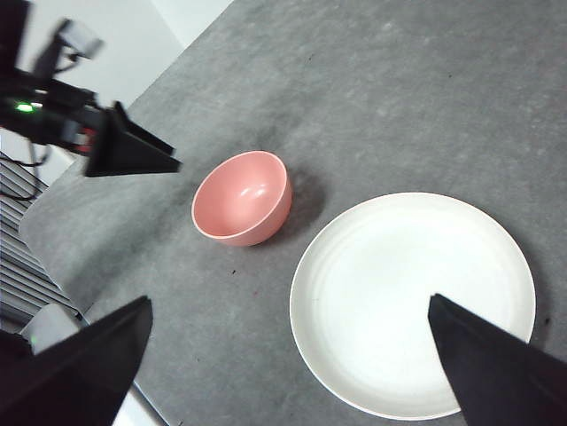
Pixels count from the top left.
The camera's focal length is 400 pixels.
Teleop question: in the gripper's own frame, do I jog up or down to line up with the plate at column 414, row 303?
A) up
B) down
B)
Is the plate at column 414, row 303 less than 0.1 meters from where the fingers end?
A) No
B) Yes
A)
